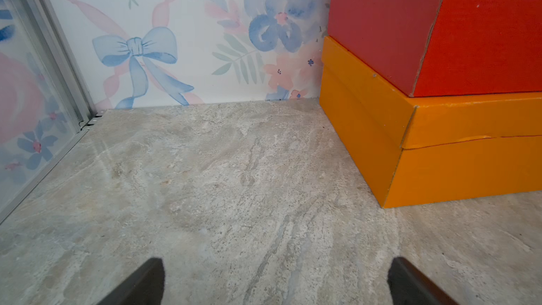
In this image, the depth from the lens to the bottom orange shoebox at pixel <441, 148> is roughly 8.5 in.
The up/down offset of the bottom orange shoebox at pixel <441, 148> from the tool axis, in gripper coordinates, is 0.8 in down.
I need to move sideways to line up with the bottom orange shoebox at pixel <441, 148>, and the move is 5.9 in right.
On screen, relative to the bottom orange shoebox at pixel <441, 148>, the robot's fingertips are lower.
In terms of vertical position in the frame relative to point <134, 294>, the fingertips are further up.
